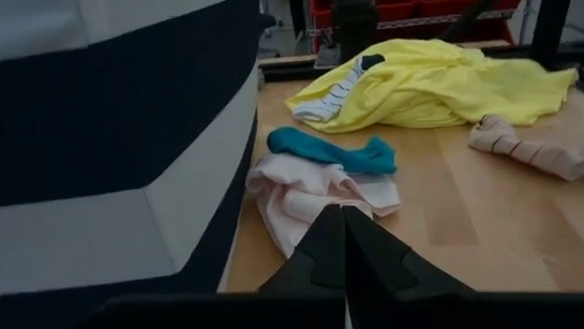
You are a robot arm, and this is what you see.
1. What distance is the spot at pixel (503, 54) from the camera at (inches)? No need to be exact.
Roughly 27 inches.
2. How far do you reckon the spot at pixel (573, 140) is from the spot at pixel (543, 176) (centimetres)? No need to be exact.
Close to 10 centimetres.
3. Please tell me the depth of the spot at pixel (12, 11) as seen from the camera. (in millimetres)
121 millimetres or so.
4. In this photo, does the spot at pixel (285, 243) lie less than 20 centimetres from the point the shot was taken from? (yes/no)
No
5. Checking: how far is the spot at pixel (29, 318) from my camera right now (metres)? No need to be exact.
0.23 metres, roughly.
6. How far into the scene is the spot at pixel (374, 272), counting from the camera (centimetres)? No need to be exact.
Approximately 7 centimetres.
